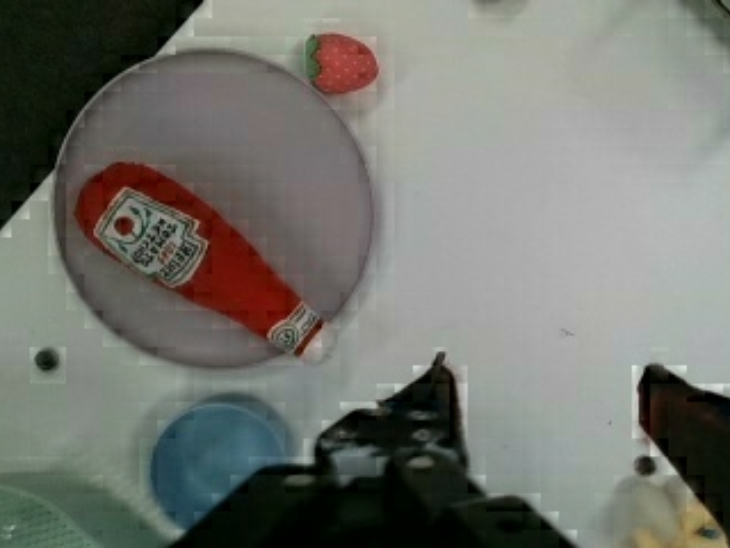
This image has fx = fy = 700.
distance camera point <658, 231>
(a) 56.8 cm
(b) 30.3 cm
(a)
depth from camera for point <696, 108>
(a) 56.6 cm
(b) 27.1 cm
(a)
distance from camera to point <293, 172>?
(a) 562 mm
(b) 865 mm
(a)
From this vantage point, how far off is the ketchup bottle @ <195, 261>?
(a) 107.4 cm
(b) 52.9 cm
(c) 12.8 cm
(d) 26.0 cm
(b)
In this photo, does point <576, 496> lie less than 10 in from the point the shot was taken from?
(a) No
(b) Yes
(a)
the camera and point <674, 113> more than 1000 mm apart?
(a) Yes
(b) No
(b)
